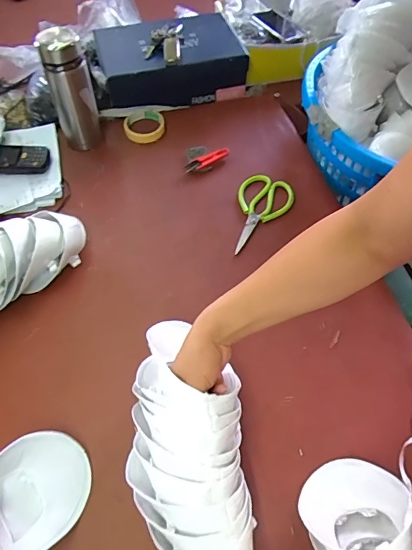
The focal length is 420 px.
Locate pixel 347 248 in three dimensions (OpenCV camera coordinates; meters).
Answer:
(0.152, -0.029, 0.451)

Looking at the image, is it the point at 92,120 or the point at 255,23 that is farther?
the point at 255,23

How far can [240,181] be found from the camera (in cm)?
82.0

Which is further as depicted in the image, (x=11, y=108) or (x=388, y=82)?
(x=11, y=108)

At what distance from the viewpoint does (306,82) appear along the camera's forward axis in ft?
2.690

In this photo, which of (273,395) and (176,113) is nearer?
(273,395)

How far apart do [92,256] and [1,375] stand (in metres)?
0.236

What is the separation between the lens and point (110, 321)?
683 millimetres

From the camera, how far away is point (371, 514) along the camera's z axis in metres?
0.493

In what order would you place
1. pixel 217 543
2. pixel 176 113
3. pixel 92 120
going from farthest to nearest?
pixel 176 113, pixel 92 120, pixel 217 543

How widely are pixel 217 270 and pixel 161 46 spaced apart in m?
0.511

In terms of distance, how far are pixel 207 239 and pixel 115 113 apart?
1.257 feet

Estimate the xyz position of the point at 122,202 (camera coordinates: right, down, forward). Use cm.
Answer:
(-16.0, -13.9, 79.7)

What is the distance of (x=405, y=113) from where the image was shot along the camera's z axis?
0.756 m

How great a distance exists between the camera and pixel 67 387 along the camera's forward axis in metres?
0.634

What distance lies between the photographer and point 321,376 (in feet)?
2.089

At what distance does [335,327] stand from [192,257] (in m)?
0.266

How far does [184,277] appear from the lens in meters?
0.729

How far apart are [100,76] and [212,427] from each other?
2.397ft

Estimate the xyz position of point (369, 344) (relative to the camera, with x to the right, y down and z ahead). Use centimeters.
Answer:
(25.4, 10.8, 66.2)

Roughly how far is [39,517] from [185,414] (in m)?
0.219

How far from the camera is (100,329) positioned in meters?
0.675

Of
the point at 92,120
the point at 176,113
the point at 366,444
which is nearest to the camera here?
the point at 366,444
